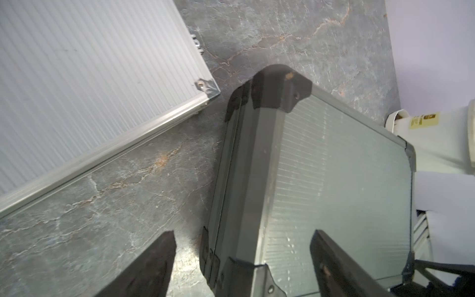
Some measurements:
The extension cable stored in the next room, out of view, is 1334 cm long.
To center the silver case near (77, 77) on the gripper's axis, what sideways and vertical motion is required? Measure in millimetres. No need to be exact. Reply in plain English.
110 millimeters left and 76 millimeters up should do it.
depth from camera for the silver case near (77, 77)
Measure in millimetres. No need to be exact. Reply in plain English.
I'd estimate 112 millimeters.
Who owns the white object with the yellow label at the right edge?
The photo doesn't show who owns it, so I can't tell.
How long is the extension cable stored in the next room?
The extension cable is 1334 cm long.
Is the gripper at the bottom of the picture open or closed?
Open
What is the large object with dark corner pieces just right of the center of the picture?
A grey hard case
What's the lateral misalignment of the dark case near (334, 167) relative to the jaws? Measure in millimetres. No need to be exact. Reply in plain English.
Approximately 101 millimeters right.
